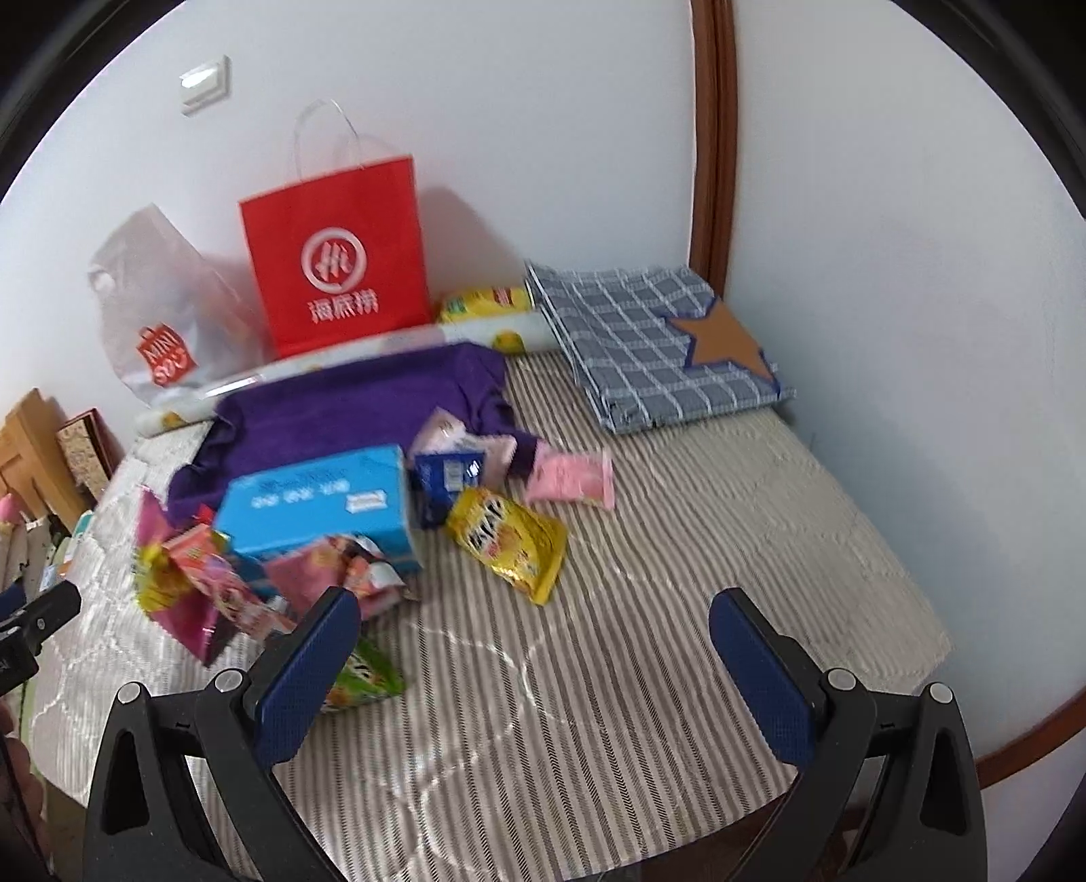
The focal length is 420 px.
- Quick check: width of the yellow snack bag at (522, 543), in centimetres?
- ~4.7 centimetres.
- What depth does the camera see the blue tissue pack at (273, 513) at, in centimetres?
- ~25.0 centimetres.
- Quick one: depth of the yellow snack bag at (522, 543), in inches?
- ~10.6 inches.
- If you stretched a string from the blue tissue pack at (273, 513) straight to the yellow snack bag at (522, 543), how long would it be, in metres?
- ~0.177 metres.
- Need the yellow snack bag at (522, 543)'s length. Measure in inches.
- ~3.3 inches.
